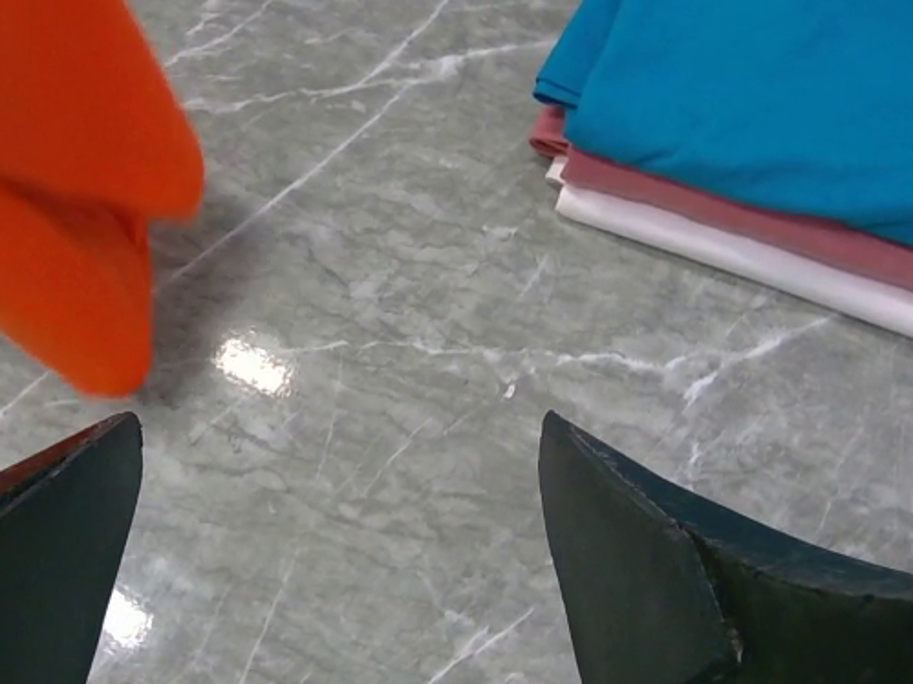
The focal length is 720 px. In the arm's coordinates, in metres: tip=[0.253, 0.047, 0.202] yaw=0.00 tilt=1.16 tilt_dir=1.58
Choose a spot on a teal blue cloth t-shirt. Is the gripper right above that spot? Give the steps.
Teal blue cloth t-shirt: at (743, 55)
Spot straight below the gripper: (368, 501)
Error right in the picture: about 0.168 m
Error up in the picture: about 0.186 m
Picture right, in the arm's axes = (cos(yaw), sin(yaw)) = (cos(0.00), sin(0.00)) = (1.000, 0.000)
Picture up, in the arm's axes = (-sin(yaw), cos(yaw)) = (0.000, 1.000)
Move = error right * picture right + error up * picture up = 0.168 * (1.000, 0.000) + 0.186 * (0.000, 1.000) = (0.168, 0.186) m
Goal = tip + move = (0.253, 0.047) + (0.168, 0.186) = (0.421, 0.233) m
Length of the move = sqrt(0.168^2 + 0.186^2) = 0.251 m
Lined up (within 0.02 m)? 0.251 >= 0.02, so no
